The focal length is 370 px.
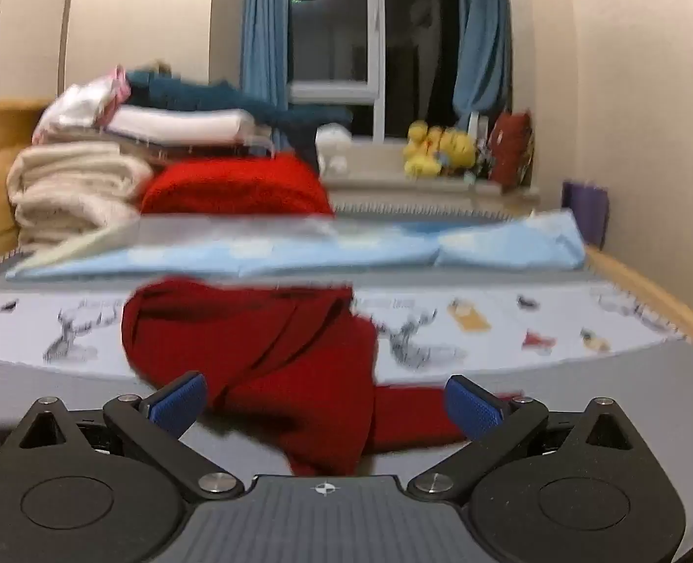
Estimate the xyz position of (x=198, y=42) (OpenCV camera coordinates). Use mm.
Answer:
(-799, -1335, 1602)

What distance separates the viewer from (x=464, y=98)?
2076 millimetres

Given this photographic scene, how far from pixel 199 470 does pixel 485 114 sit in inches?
96.59

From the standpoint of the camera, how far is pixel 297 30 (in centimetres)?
217.3

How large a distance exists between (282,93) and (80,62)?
1.380 m

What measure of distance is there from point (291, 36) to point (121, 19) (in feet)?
3.923

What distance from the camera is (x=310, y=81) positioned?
89.29 inches

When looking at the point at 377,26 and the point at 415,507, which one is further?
the point at 377,26

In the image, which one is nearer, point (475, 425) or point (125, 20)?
point (475, 425)

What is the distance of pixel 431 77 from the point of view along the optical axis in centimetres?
226.3

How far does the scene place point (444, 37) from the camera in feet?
7.185

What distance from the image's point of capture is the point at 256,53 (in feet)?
6.699

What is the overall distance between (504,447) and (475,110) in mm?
2400

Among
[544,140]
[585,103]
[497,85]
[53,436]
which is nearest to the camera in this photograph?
[53,436]

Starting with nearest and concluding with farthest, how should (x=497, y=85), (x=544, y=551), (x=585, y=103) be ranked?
1. (x=544, y=551)
2. (x=585, y=103)
3. (x=497, y=85)

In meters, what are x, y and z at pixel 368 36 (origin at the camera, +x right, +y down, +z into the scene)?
(0.177, -1.752, 2.200)

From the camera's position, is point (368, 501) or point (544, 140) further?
point (544, 140)

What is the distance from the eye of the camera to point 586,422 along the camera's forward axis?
7.0cm

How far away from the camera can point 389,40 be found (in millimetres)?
2211

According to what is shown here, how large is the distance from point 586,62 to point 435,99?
1.168 meters

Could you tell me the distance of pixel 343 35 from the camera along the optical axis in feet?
7.207

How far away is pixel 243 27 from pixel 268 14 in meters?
0.197

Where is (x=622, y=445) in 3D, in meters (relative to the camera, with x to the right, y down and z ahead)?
(0.066, 0.038, 0.062)
